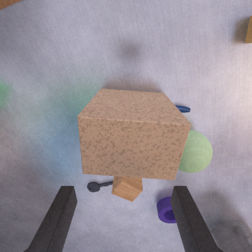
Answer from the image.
Along the camera's viewing axis, the plug at [183, 109] is 183 mm out.
The actual distance between the key at [97, 186] and the ball at [196, 153] is close to 179 mm.
In camera coordinates, the mug at [233, 237] has a depth of 274 mm.
In this image, the depth of the box at [132, 135] is roughly 106 mm.
The block at [127, 187] sits 204 mm from the camera.
When the key at [97, 186] and the ball at [196, 153] are compared by camera distance, the farther is the key.
